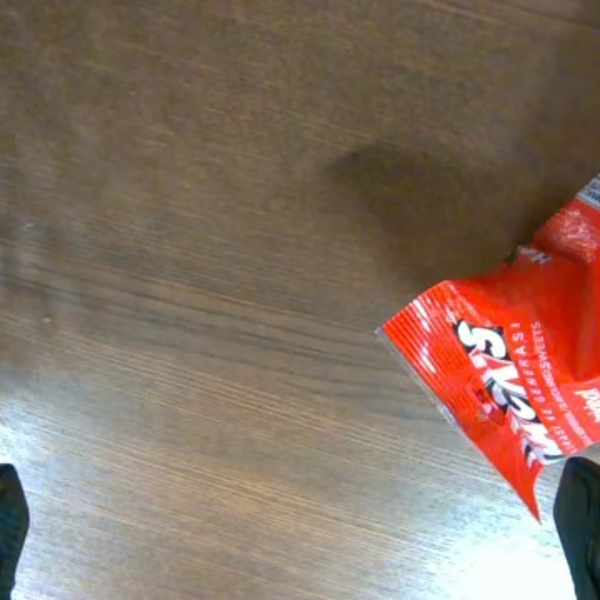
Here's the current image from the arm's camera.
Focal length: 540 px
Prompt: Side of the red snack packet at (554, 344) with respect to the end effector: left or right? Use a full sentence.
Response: Horizontally, the red snack packet at (554, 344) is offset from the gripper to the right.

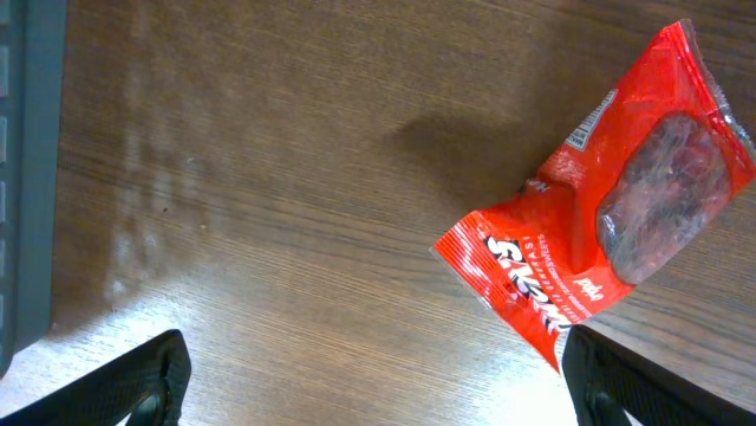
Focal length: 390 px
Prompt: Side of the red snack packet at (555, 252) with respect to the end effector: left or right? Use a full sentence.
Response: Horizontally, the red snack packet at (555, 252) is offset from the gripper to the right.

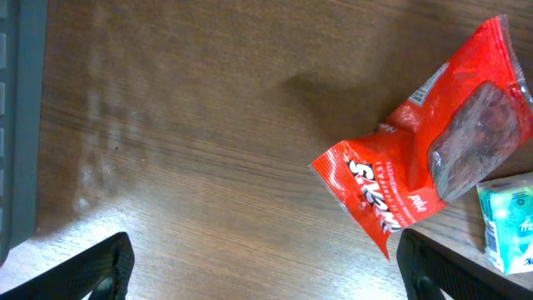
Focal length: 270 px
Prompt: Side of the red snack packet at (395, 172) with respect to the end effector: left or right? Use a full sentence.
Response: Horizontally, the red snack packet at (395, 172) is offset from the gripper to the right.

